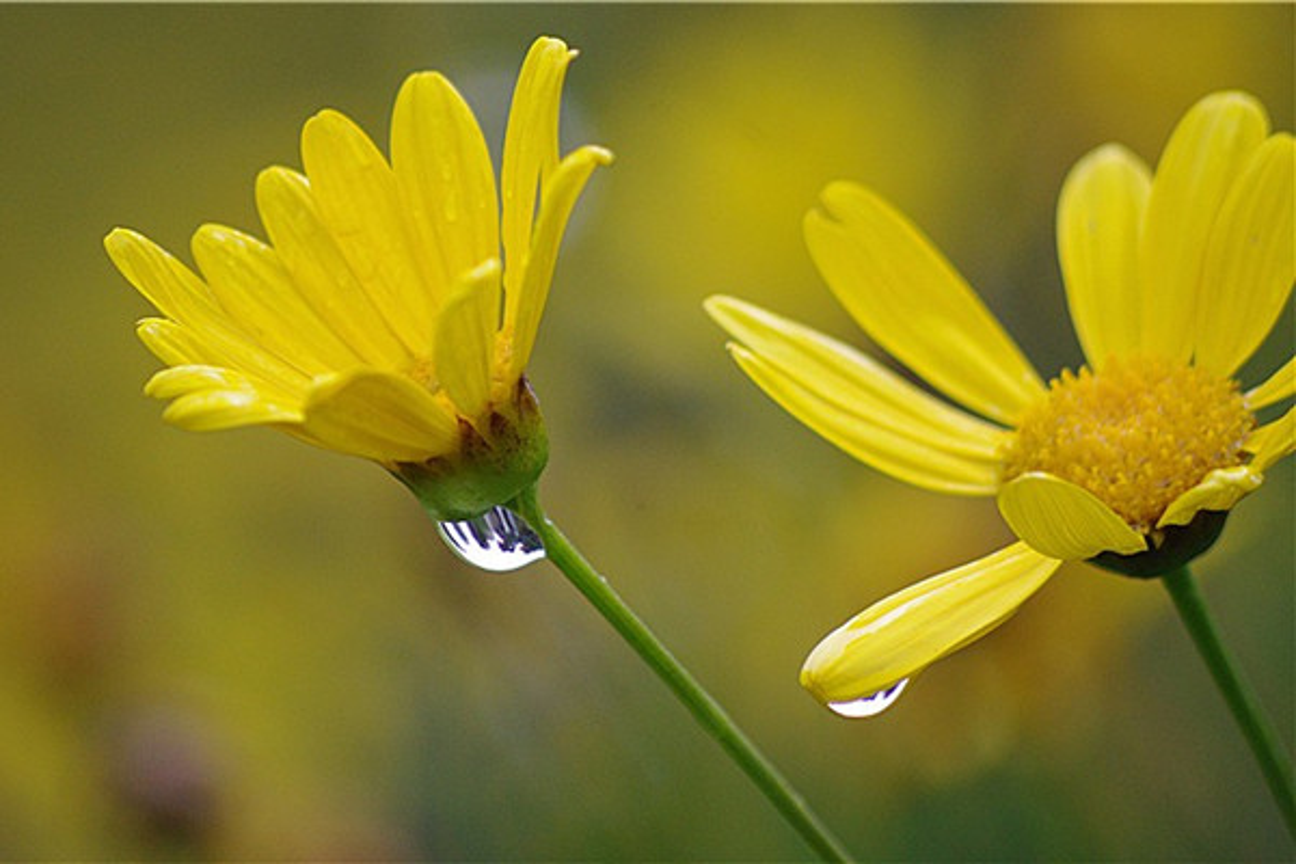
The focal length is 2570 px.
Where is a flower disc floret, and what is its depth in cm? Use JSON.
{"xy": [1132, 433], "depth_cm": 13.4}
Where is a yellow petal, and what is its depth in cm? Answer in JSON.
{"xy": [856, 381], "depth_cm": 14.3}
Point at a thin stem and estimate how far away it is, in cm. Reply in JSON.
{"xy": [679, 683], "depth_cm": 11.5}
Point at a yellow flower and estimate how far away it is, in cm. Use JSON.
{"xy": [383, 294], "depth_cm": 13.2}
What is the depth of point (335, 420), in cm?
11.7
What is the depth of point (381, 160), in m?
0.131
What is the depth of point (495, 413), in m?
0.127
